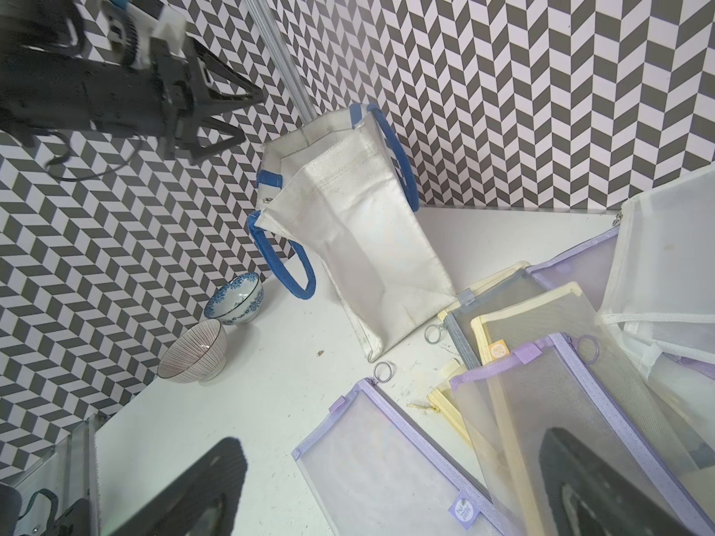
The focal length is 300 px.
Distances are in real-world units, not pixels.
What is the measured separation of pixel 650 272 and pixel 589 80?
0.770 ft

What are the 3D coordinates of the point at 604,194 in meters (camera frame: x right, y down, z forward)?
(0.359, -0.099, 0.417)

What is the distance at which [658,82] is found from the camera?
1.054ft

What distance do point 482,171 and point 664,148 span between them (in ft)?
0.779

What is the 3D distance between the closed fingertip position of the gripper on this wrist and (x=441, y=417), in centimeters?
23.9

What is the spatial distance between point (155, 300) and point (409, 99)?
1.992 ft

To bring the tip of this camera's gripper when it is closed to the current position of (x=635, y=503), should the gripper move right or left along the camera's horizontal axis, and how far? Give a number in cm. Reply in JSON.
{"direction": "right", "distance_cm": 4.6}

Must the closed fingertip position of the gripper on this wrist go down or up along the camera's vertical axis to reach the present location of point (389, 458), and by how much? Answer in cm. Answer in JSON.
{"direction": "down", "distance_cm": 12.5}

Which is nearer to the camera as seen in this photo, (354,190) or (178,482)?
(178,482)

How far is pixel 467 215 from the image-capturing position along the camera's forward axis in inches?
22.06

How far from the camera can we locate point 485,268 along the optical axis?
1.433 ft

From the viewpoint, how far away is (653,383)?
0.241 m

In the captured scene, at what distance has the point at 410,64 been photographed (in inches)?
20.19

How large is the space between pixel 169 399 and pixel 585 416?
0.582m

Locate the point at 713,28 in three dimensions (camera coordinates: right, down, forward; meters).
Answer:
(0.342, -0.217, 0.276)

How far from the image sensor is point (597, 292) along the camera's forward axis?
1.066 feet

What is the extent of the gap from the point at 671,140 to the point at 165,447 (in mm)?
758

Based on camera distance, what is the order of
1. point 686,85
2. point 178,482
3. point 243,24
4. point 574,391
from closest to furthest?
point 178,482 → point 574,391 → point 686,85 → point 243,24

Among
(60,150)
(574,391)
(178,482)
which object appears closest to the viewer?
(178,482)

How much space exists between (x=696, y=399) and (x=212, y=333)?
602 millimetres

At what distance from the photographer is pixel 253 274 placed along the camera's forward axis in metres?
0.628

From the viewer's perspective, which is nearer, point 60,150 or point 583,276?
point 583,276

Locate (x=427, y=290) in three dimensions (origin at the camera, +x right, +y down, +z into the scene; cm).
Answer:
(9.4, 2.8, 38.7)

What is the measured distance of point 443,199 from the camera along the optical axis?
24.71 inches

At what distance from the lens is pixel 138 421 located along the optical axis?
1.658ft

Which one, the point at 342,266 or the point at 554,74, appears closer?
the point at 342,266

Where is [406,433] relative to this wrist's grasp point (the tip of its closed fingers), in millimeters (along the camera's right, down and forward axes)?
(46, 107, 209)
